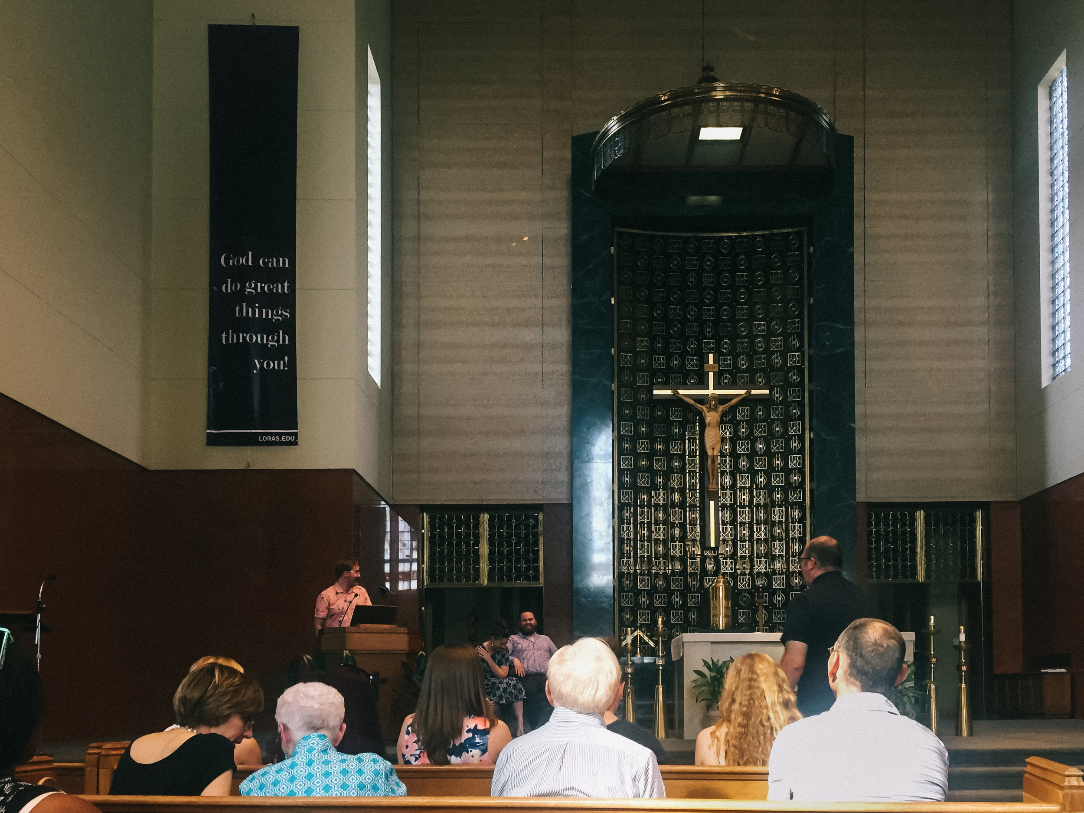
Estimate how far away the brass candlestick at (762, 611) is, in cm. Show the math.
Edge pixels: (760, 590), (762, 633)
True size ≈ 39.0 cm
Size in pixels = √((762 - 760)² + (633 - 590)²) = 43 px
Focal length ≈ 1230 px
Distance from the camera = focal length · true size / size in pixels = 1230 · 39.0 / 43 = 1115.6 cm
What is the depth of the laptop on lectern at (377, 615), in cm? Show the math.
Edge pixels: (352, 616), (397, 614)
True size ≈ 34.6 cm
Size in pixels = √((397 - 352)² + (616 - 614)²) = 45 px
Distance from the camera = focal length · true size / size in pixels = 1230 · 34.6 / 45 = 945.7 cm
